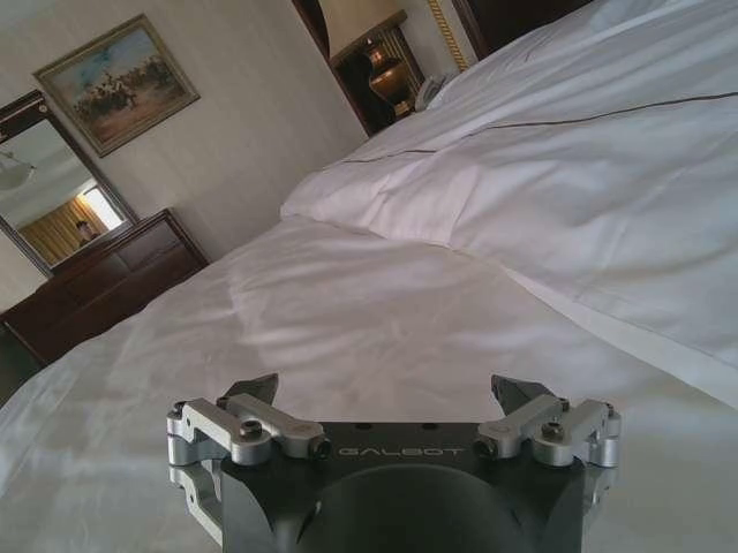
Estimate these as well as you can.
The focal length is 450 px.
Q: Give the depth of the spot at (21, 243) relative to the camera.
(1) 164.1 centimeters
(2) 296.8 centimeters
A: (2) 296.8 centimeters
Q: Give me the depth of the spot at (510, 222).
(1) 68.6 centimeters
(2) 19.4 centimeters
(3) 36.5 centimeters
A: (3) 36.5 centimeters
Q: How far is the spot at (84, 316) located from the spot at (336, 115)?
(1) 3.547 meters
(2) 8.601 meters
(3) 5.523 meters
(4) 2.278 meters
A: (4) 2.278 meters
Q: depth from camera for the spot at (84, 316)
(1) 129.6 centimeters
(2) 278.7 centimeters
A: (2) 278.7 centimeters
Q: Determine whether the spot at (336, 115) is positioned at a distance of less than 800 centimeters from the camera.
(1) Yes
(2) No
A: (1) Yes
